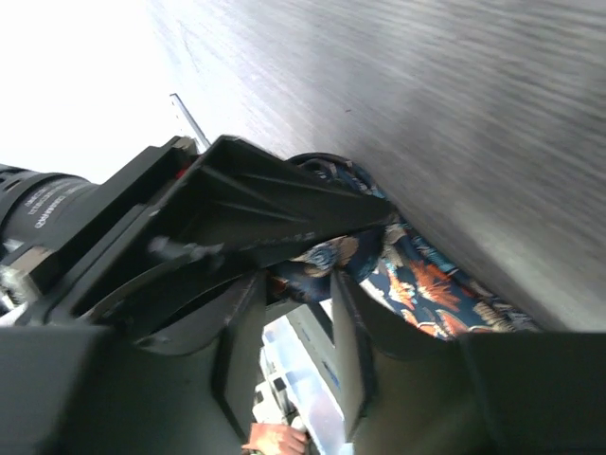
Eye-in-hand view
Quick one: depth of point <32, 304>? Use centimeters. I'd say 10.2 cm.
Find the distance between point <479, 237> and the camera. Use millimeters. Around 121 mm.
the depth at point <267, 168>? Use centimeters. Point <267, 168> sits about 16.1 cm away.
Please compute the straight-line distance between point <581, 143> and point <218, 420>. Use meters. That's roughly 0.096 m.
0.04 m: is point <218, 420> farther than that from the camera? yes
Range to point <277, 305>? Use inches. Looks like 6.3 in.
